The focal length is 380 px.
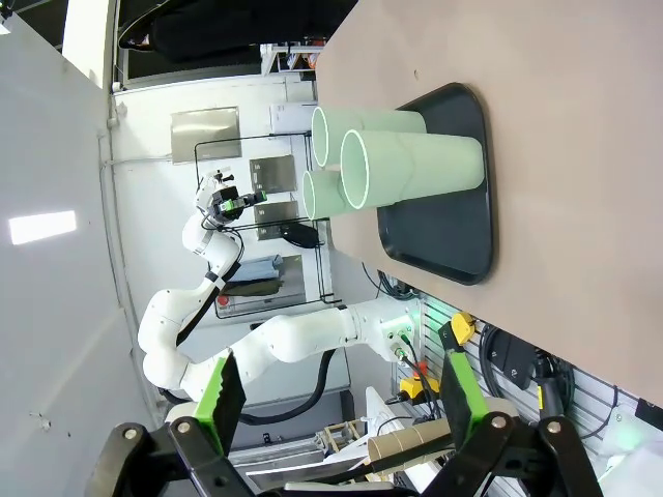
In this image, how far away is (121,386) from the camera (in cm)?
324.5

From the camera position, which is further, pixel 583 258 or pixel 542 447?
pixel 583 258

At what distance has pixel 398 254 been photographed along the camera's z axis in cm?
68.2

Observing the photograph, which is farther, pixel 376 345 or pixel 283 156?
pixel 283 156

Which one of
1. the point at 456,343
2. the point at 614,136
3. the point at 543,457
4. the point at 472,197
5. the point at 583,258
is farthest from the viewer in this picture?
the point at 456,343

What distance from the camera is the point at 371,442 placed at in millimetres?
693

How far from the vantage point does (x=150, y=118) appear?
379.7 centimetres

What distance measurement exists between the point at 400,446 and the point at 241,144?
13.014 ft

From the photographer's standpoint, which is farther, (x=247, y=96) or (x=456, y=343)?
(x=247, y=96)

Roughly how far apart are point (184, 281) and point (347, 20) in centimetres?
387.9

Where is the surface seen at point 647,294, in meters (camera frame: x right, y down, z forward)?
(0.254, 0.029, 0.230)

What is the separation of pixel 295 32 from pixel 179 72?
2.441 meters

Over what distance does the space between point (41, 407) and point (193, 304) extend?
1931 mm

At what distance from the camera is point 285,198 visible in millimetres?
4228

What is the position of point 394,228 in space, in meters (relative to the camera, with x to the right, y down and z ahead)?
(0.108, -0.057, 0.698)

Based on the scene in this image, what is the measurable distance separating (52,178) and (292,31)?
7.164 ft

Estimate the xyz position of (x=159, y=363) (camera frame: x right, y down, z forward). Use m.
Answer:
(-0.439, 0.261, 0.836)

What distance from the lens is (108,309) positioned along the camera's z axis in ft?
10.803

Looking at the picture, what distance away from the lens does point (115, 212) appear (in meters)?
3.719

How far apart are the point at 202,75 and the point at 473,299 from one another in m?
4.402

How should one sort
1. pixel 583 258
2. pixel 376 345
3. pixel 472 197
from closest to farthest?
pixel 583 258 < pixel 472 197 < pixel 376 345

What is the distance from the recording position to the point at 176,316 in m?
0.954

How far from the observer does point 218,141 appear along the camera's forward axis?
3984 mm
